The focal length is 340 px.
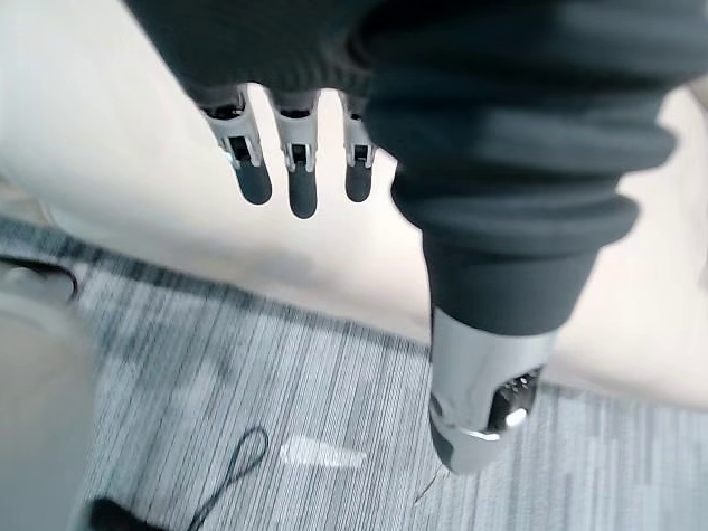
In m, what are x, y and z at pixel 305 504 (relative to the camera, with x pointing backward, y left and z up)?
(-0.573, 0.083, -0.413)

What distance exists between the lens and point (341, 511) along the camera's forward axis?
23.81 inches

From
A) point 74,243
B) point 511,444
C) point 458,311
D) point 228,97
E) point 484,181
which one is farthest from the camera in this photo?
point 511,444

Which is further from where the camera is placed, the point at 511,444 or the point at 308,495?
the point at 511,444

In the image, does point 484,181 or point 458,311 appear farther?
point 458,311

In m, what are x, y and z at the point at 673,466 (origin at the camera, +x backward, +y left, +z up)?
(-1.008, -1.006, -0.633)

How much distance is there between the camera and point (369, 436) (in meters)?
0.649

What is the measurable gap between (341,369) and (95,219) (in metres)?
0.491

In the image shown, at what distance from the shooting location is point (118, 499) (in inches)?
17.33

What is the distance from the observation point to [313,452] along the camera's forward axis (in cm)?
59.1

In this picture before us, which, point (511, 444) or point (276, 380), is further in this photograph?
point (511, 444)

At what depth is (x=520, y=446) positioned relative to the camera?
812 mm

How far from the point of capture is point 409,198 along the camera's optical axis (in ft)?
0.208

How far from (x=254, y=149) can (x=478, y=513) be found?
92.4 cm

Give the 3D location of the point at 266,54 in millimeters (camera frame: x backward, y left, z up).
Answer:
(-66, 17, 40)

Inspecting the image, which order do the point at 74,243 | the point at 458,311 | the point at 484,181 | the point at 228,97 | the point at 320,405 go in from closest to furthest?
the point at 484,181, the point at 458,311, the point at 228,97, the point at 74,243, the point at 320,405

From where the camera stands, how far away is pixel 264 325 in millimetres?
572

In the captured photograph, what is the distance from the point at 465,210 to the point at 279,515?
663 millimetres

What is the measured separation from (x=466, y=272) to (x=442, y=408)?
5.7cm

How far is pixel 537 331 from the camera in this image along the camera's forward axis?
0.076m

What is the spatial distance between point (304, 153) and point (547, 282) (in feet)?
0.348

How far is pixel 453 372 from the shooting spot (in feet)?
0.303

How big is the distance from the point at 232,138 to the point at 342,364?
1.857 ft
